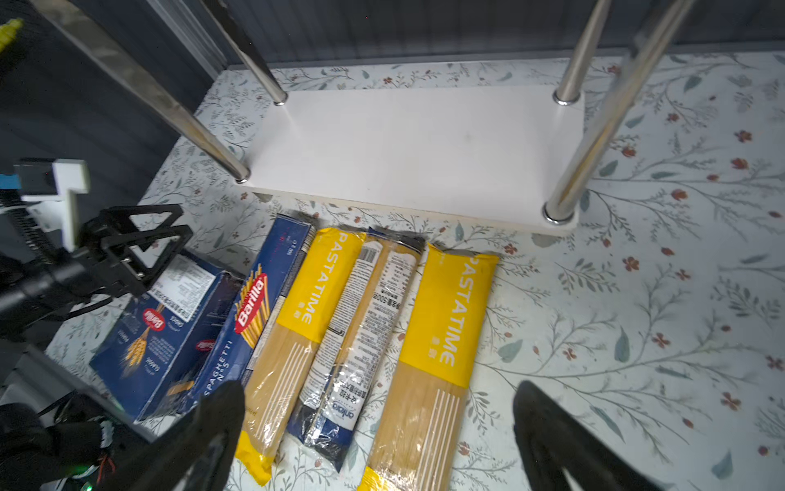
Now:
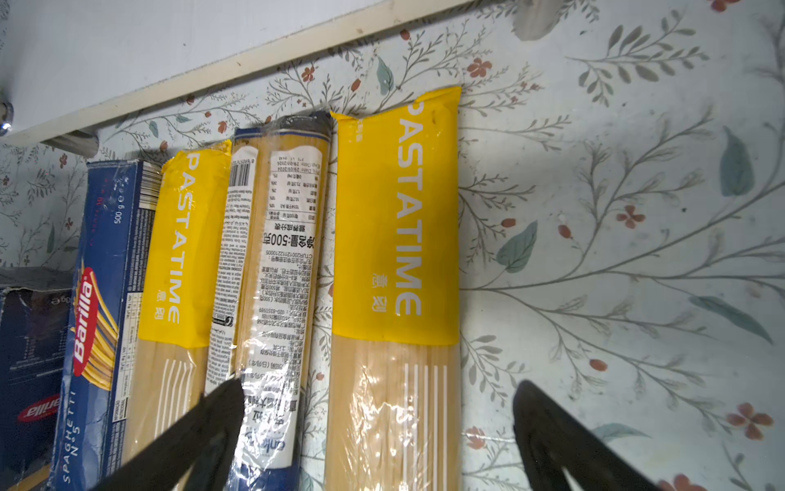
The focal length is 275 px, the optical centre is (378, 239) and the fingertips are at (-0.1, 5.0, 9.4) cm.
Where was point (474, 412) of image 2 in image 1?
[466, 433]
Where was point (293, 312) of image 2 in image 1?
[378, 341]
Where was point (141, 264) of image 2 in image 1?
[291, 281]
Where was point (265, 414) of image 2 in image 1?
[347, 394]
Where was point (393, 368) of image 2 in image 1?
[430, 389]
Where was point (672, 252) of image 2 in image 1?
[586, 379]
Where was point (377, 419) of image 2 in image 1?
[415, 414]
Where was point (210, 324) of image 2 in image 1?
[326, 331]
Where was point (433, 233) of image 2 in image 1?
[469, 326]
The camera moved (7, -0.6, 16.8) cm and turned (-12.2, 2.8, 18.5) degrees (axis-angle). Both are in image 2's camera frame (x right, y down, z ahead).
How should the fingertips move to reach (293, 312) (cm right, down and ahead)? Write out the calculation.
In image 1: (378, 341)
Lens distortion: small
With the camera's turn undone = (378, 341) rotated by (12.2, -2.8, -18.5) degrees = (387, 276)
Disparity in x = 387 - 293 = 94 px
Pixels from centre = 387 - 378 = 9 px
Depth = (focal length · move right - pixels from centre · move ahead) / disparity = (275 · 7 - 9 · 16.8) / 94 = (1925 - 151.2) / 94 = 1773.8 / 94 = 18.9 cm
Right of the camera ≈ -5.8 cm
Down from the camera ≈ 4.7 cm
From the fingertips = (right, down, depth) - fingertips = (-5.8, 4.7, 18.9) - (-0.1, 5.0, 9.4) = (-5.7, -0.3, 9.5) cm
Would the fingertips close on that exact spot? no
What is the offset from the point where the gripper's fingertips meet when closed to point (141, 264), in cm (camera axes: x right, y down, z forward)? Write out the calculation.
In image 1: (291, 281)
Lens distortion: small
With the camera's turn undone = (291, 281) rotated by (12.2, -2.8, -18.5) degrees = (287, 251)
Disparity in x = 287 - 141 = 146 px
Pixels from centre = 287 - 378 = -91 px
Depth = (focal length · move right - pixels from centre · move ahead) / disparity = (275 · 7 - (-91) · 16.8) / 146 = (1925 - (-1528.8)) / 146 = 3453.8 / 146 = 23.7 cm
Right of the camera = (x - centre x) · depth / focal length = (141 - 378) · 23.7 / 275 = -20.4 cm
Down from the camera = (y - centre y) · depth / focal length = (264 - 239) · 23.7 / 275 = 2.2 cm
From the fingertips = (right, down, depth) - fingertips = (-20.4, 2.2, 23.7) - (-0.1, 5.0, 9.4) = (-20.3, -2.8, 14.3) cm
Would the fingertips close on that exact spot? no
